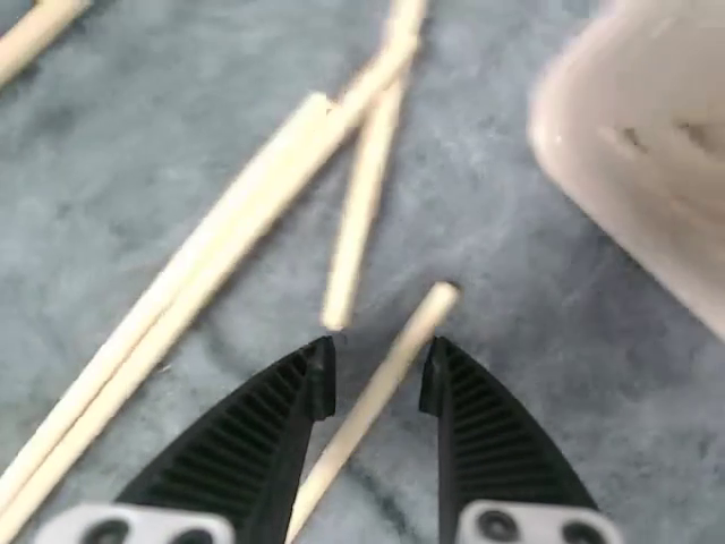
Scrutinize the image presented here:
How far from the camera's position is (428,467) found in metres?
0.14

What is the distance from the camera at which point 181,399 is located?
134 millimetres

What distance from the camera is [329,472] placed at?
0.14m

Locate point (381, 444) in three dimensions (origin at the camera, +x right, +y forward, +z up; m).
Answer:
(0.007, 0.142, -0.049)

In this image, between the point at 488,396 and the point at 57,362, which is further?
the point at 57,362

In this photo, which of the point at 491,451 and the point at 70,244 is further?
the point at 70,244

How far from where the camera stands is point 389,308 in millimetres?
135

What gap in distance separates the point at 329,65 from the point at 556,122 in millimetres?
58

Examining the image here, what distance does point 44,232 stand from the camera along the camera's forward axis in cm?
12.6

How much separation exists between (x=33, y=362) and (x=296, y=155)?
3.33 inches

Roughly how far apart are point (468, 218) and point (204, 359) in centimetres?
7.7

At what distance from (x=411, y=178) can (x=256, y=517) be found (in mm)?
84

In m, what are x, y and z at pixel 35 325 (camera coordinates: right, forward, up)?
(-0.080, 0.129, -0.015)

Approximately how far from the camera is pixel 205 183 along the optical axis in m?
0.13

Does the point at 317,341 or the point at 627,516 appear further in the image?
the point at 627,516

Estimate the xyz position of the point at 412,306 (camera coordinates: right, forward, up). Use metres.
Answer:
(0.015, 0.135, -0.010)

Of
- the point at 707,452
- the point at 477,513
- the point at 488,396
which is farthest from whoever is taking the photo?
the point at 707,452

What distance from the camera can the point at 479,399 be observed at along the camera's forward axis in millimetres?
105

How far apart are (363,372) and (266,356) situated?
0.03 metres

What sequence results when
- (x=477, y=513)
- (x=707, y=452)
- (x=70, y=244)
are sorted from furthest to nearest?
1. (x=707, y=452)
2. (x=70, y=244)
3. (x=477, y=513)

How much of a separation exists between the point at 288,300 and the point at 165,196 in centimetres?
3.9

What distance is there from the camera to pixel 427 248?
133 millimetres

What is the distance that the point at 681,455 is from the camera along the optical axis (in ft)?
0.49
